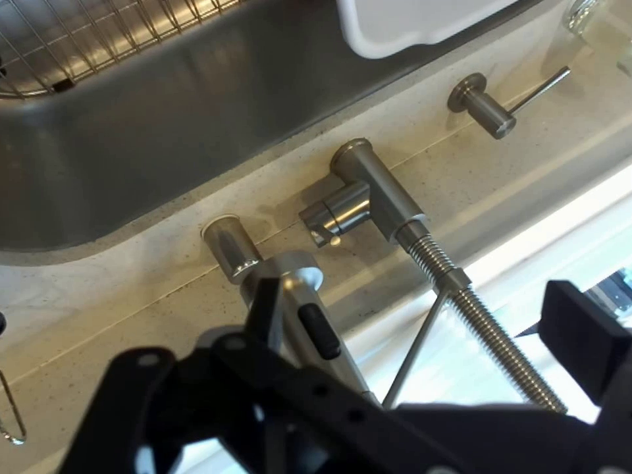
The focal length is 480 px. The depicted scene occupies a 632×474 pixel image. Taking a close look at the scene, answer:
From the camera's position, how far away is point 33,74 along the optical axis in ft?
1.741

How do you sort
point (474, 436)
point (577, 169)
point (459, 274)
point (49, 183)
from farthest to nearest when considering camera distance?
point (577, 169) > point (49, 183) > point (459, 274) > point (474, 436)

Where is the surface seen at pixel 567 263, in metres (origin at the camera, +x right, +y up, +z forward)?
(0.326, -0.034, 0.624)

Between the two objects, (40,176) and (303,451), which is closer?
(303,451)

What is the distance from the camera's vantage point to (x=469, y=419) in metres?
0.092

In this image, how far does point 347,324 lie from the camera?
0.538 metres

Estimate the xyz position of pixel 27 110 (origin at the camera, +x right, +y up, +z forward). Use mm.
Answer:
(-322, 141, 541)

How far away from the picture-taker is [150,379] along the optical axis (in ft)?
0.325

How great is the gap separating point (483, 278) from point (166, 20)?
1.573ft

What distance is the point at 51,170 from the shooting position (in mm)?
512

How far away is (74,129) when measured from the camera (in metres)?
0.539

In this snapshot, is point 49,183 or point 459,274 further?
point 49,183

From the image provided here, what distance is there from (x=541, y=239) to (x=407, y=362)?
1.102ft

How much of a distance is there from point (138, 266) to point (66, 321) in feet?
0.335

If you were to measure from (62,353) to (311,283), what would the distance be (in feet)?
1.353

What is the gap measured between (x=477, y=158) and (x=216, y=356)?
0.555 m

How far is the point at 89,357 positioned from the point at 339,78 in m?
0.429

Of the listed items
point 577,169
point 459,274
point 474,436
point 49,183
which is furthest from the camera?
point 577,169

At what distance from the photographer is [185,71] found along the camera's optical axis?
1.849 ft

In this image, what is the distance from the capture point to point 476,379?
569 millimetres

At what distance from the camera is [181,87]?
1.819 ft

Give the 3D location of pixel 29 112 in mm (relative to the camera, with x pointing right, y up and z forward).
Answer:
(-319, 139, 542)

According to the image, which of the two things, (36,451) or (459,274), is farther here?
(36,451)
